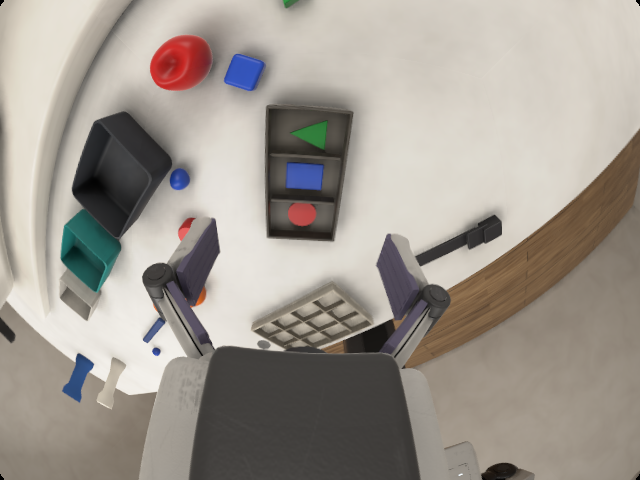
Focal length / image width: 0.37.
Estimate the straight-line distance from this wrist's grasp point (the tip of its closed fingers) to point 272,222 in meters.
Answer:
0.117

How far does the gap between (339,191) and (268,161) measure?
0.225 feet

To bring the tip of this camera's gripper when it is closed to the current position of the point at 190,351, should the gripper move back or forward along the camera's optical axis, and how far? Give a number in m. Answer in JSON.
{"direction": "back", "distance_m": 0.068}

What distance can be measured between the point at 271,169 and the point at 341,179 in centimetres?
6.5

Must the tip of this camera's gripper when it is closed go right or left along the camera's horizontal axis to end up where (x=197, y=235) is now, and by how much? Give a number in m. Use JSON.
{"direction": "left", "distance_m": 0.049}

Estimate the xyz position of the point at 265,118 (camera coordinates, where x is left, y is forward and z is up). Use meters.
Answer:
(0.048, 0.187, 0.107)

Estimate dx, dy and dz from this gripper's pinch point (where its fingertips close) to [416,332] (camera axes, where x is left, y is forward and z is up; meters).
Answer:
(-0.050, -0.050, -0.036)

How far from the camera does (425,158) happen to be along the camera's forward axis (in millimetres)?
213

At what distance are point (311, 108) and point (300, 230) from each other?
0.127 m

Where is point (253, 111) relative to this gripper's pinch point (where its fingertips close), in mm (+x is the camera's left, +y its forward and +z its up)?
(47, 47, 113)

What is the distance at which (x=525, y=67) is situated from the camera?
14.0 centimetres

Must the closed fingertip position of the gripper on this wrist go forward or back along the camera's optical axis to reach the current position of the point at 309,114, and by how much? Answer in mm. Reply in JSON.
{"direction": "forward", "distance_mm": 46}

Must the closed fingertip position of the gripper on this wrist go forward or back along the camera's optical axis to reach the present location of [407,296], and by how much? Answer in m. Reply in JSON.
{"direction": "back", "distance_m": 0.033}

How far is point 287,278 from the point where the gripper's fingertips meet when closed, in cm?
17.7

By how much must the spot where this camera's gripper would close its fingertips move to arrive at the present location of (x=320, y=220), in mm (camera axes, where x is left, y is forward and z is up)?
(-12, 110, 21)

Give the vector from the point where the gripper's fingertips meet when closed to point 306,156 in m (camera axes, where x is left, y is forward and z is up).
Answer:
(0.000, 0.057, 0.072)

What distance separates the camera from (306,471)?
0.020 metres

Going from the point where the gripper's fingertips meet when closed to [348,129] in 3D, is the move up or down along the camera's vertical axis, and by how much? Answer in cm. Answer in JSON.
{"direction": "up", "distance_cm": 9.1}

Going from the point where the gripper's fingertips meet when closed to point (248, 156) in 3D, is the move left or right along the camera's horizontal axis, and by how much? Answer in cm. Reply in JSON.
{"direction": "left", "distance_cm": 5.6}

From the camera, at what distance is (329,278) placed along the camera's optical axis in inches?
12.03
